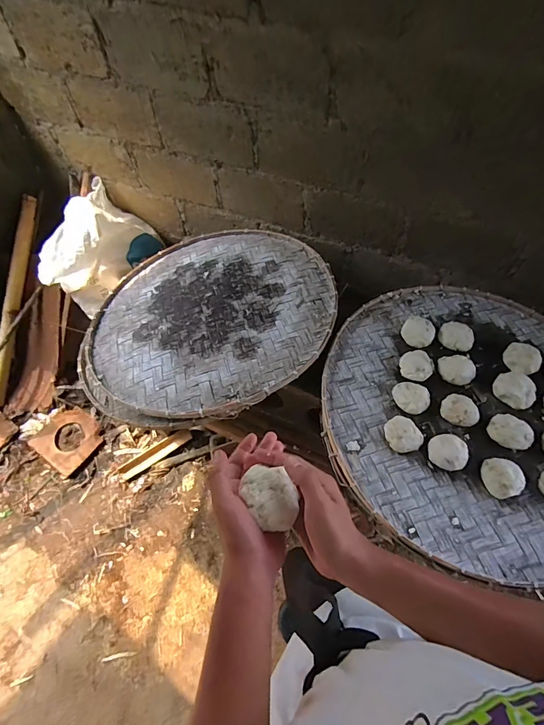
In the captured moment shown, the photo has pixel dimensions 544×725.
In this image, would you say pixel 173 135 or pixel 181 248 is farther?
pixel 181 248

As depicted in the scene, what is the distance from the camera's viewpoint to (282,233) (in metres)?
1.259

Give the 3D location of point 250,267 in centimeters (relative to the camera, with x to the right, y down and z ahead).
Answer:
(-6.5, -28.8, 113.5)

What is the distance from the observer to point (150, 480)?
1.449 meters

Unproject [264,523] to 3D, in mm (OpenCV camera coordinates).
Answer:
(-8, 172, 398)

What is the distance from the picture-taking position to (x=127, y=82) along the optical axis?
1058mm

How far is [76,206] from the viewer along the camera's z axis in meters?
1.245

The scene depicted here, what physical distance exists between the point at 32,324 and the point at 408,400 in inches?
59.80

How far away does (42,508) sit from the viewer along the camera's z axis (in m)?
1.392

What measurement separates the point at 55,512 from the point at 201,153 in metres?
1.357

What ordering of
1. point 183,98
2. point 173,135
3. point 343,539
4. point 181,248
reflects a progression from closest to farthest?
point 343,539 → point 183,98 → point 173,135 → point 181,248

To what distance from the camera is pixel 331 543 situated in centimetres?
36.8

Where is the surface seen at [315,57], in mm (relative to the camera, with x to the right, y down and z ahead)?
(96, -677, 830)

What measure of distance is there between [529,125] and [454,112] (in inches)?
6.14

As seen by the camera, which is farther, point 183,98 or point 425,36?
point 183,98

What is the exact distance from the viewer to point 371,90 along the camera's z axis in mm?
842

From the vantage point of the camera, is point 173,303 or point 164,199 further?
point 164,199

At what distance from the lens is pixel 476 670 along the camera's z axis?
0.250 m

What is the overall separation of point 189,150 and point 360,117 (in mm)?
544

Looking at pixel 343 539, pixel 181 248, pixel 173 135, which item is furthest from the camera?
pixel 181 248

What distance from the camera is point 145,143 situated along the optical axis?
1.205 meters

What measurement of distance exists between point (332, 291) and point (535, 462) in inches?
24.55

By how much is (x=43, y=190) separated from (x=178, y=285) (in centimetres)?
87.8
